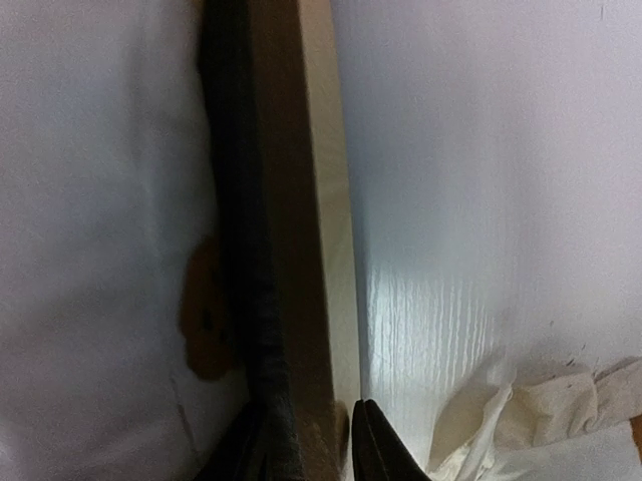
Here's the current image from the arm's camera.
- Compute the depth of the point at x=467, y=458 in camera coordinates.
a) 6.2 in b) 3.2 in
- a) 6.2 in
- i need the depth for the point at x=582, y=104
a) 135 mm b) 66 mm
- a) 135 mm
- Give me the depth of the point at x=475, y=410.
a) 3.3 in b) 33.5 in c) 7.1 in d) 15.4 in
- c) 7.1 in
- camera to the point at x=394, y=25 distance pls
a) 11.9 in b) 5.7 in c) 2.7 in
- b) 5.7 in
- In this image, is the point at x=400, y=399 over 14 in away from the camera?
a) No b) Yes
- a) No
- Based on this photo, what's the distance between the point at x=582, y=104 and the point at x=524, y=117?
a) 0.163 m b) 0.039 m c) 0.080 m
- b) 0.039 m
